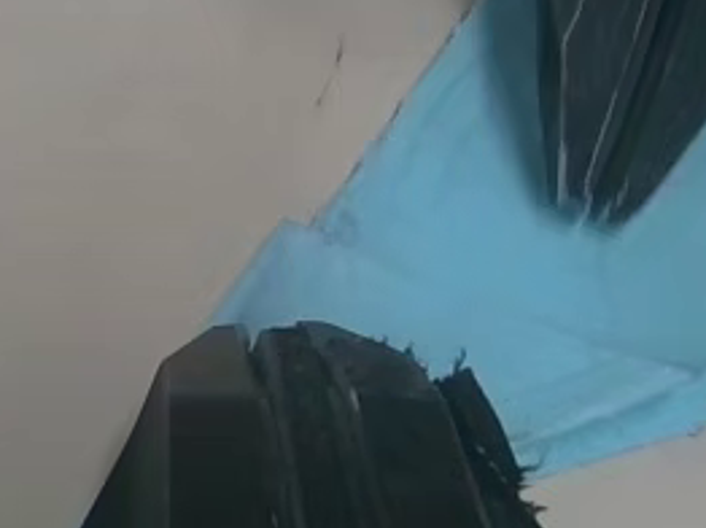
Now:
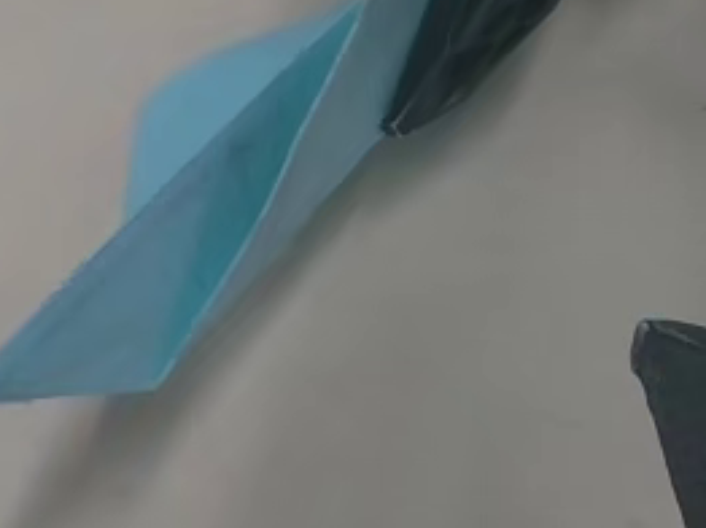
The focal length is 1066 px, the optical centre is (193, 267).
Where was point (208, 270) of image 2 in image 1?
moved
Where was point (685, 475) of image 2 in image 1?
on the gripper
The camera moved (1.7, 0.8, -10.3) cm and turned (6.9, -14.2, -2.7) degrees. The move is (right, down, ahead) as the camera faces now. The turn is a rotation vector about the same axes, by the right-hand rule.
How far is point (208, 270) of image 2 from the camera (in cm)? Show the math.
In image 1: it moved, so can't triangulate
Estimated depth ≈ 19.6 cm
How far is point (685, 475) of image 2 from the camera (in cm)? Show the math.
In image 1: it moves with the camera, so can't triangulate
Estimated depth ≈ 9.4 cm
